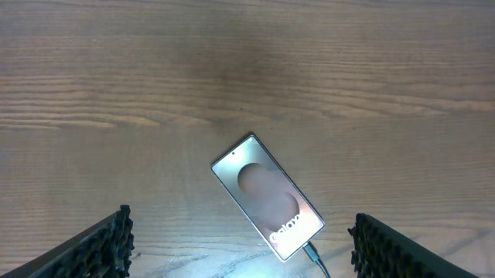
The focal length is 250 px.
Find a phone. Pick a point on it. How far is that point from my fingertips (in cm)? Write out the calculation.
Where the fingertips would meet: at (246, 228), depth ≈ 9.5 cm
Phone: at (284, 217), depth ≈ 34.5 cm
Ahead = object depth − fingertip depth = 34.5 − 9.5 = 25.0 cm
Right of the fingertips ≈ 4.9 cm
Down from the fingertips ≈ 7.4 cm
Distance = √(ahead² + right² + down²) = √(25.0² + 4.9² + 7.4²) = 26.5 cm
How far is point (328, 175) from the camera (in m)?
0.366
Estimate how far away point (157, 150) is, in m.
0.355
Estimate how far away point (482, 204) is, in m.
0.375
